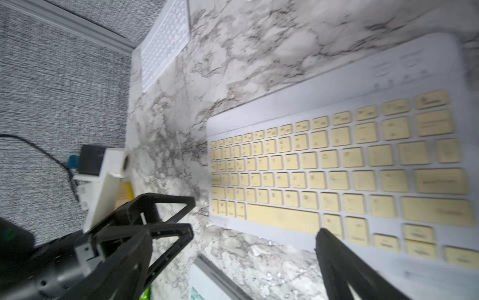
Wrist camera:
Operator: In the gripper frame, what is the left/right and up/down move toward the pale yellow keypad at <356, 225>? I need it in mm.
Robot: In the gripper's own frame, pointing the fingers straight at the pale yellow keypad at <356, 225> calls for a shift of 101 mm right and 29 mm down.
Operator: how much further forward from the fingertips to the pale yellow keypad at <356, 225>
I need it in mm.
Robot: Roughly 35 mm.
